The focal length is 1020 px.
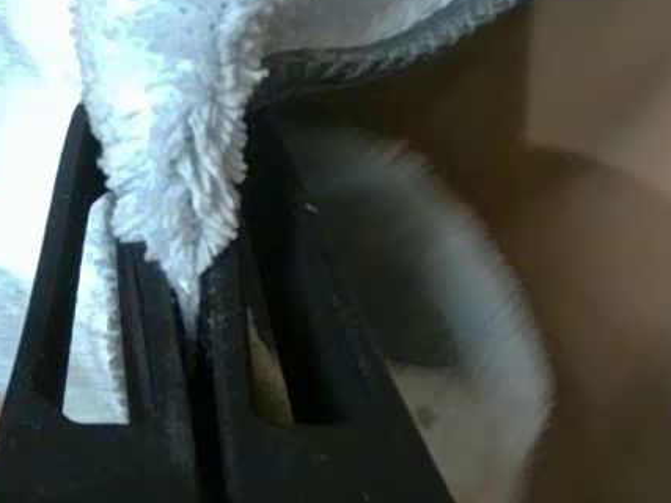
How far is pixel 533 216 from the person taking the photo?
195 millimetres

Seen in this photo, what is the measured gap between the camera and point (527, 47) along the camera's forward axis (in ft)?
0.602

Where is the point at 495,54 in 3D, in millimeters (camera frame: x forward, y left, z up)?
(185, -27, 35)

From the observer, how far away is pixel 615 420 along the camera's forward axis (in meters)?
0.208

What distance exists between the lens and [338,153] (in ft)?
0.602

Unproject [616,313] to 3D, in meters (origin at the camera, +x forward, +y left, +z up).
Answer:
(0.200, -0.048, -0.010)

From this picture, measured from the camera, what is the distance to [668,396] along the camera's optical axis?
204 mm

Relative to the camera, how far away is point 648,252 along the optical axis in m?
0.194

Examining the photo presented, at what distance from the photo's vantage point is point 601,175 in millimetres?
190

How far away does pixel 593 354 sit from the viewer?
204mm

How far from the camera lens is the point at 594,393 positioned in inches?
8.15
